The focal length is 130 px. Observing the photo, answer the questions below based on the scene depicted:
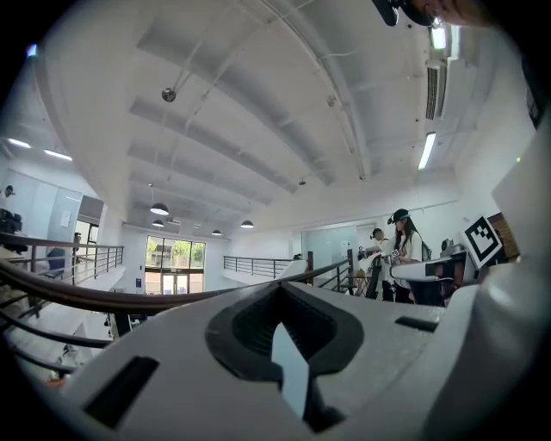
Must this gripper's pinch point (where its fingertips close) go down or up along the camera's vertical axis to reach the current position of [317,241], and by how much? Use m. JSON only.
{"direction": "down", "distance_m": 1.011}

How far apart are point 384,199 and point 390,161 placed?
1.137m

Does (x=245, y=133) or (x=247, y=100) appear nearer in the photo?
(x=247, y=100)

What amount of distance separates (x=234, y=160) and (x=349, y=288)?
3.754m

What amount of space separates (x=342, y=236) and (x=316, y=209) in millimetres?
1754

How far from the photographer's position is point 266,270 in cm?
549.2

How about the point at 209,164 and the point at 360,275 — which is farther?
the point at 209,164

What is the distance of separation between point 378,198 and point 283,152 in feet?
10.194

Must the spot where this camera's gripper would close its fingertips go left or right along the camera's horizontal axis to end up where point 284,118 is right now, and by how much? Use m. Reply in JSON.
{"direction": "right", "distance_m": 0.153}

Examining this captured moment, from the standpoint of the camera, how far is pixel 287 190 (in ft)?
16.444

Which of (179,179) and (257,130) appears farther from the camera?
(179,179)

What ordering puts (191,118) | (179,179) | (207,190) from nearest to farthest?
1. (191,118)
2. (179,179)
3. (207,190)

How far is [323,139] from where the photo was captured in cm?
275.8

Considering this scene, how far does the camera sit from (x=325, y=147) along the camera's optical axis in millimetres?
3015

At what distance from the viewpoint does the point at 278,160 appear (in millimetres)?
3621

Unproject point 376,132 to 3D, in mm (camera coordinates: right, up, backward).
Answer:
(2199, 1893, -2132)

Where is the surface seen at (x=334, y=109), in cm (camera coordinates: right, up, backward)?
(99.9, 187.4, -175.5)

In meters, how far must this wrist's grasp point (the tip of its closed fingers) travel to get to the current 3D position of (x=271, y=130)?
2.856

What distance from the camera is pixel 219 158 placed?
335.2cm

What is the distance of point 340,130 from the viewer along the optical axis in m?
2.153

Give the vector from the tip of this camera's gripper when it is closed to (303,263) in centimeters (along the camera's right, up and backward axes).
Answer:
(83.9, -137.1, -383.1)

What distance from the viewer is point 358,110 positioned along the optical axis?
69.05 inches

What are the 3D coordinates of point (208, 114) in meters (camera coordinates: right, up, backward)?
(-1.379, 2.101, -2.060)

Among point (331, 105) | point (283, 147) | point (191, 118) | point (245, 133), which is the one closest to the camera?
point (331, 105)

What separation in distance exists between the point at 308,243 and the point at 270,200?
105.50 inches

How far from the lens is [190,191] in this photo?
14.721 feet

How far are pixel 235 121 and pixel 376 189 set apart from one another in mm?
4262
